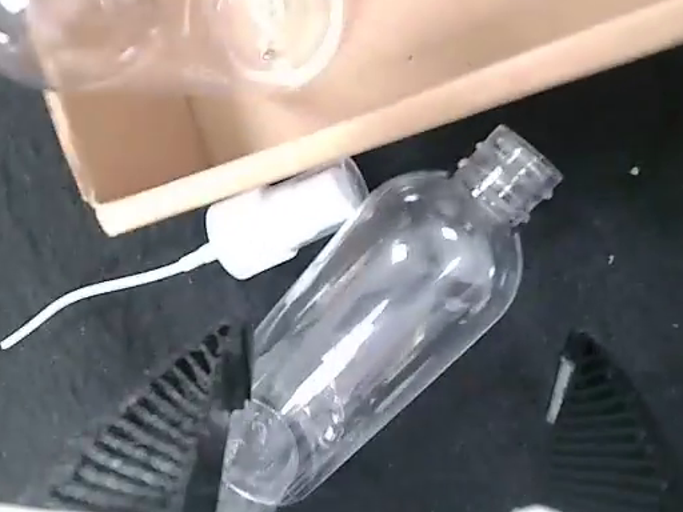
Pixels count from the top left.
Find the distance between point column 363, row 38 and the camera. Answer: Around 0.156 metres.
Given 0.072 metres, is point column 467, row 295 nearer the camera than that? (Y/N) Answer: N
